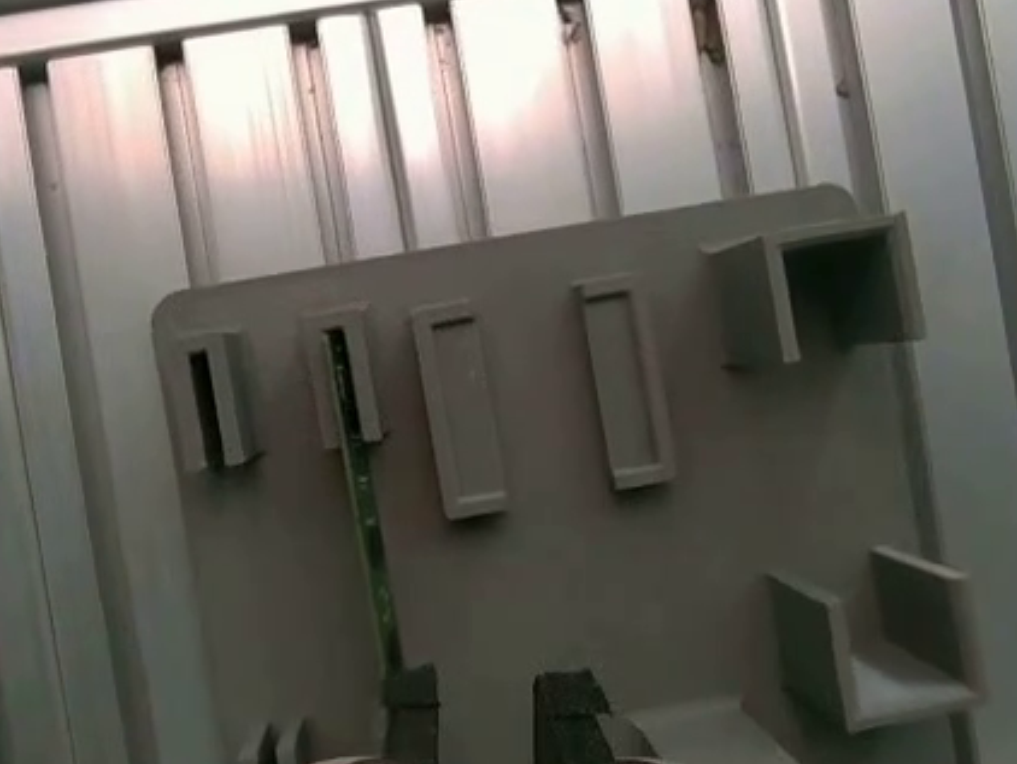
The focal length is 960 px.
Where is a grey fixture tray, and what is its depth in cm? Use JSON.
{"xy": [632, 422], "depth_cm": 26.5}
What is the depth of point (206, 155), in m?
0.279
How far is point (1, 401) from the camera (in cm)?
27.5
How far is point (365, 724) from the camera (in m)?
0.270
